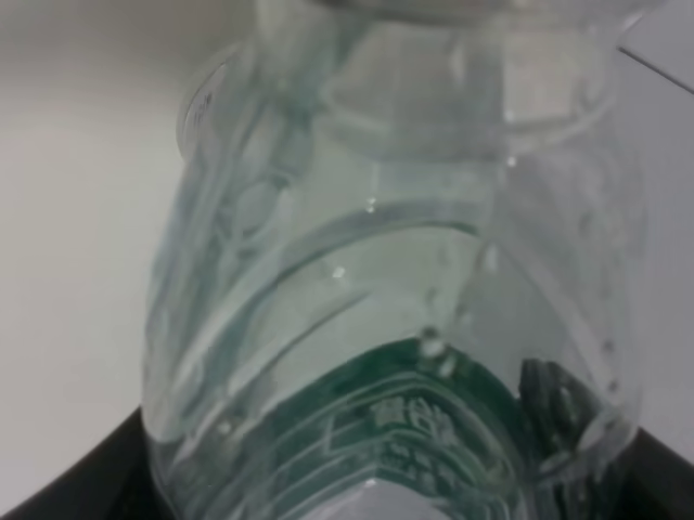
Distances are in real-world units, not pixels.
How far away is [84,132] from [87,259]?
50 millimetres

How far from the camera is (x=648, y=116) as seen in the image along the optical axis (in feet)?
1.040

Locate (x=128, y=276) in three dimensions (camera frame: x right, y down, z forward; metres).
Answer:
(-0.078, 0.004, 0.237)

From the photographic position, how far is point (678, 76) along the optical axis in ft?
1.040

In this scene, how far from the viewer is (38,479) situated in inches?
11.26

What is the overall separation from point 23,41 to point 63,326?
109mm

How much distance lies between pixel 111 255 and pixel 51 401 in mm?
73

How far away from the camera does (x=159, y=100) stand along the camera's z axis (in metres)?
0.195

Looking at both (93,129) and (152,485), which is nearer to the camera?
(152,485)

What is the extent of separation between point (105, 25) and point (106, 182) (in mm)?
51

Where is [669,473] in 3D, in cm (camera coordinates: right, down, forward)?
(4.0, 2.6, 8.0)

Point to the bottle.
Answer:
(402,293)

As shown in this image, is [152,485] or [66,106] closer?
[152,485]

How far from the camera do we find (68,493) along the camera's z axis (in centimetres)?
8.1

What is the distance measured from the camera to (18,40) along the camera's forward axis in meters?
0.155

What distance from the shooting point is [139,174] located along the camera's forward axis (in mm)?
208

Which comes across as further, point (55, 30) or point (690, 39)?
point (690, 39)

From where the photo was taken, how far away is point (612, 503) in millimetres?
79
